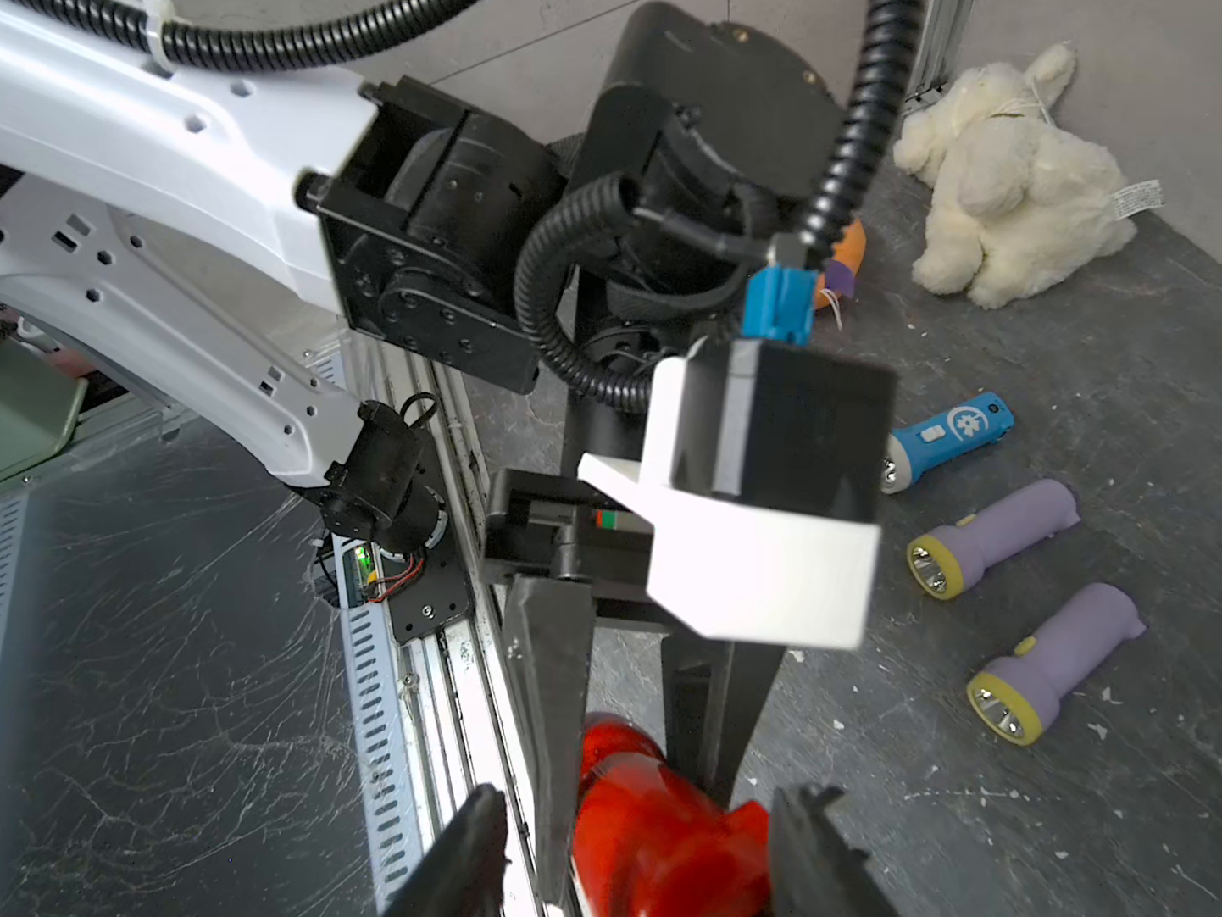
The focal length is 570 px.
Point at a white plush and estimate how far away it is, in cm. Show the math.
Location: (1022, 213)
Endpoints: (959, 77), (1043, 290)
Apparent size = √((1043 - 959)² + (290 - 77)²) = 229 px
Actual size ≈ 21.2 cm
Depth = focal length · actual size / apparent size = 570 · 21.2 / 229 = 52.8 cm
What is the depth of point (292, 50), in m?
0.17
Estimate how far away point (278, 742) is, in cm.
46.8
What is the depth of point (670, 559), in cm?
8.9
